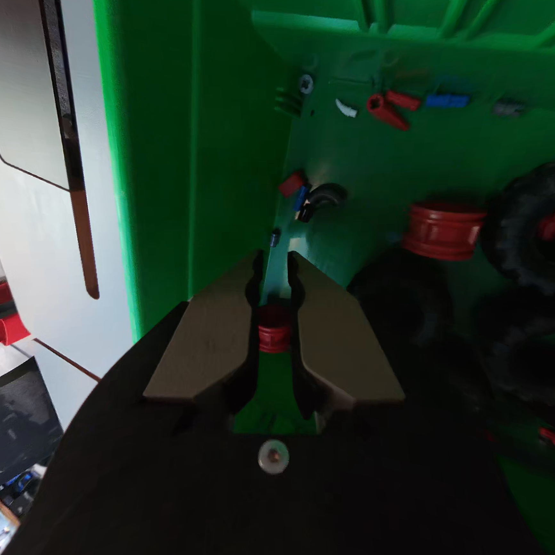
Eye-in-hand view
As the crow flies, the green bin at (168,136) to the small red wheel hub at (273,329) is 123 mm.
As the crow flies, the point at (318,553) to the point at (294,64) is 160 mm.
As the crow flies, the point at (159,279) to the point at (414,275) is 119 mm.
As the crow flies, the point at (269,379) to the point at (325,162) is 151 mm.
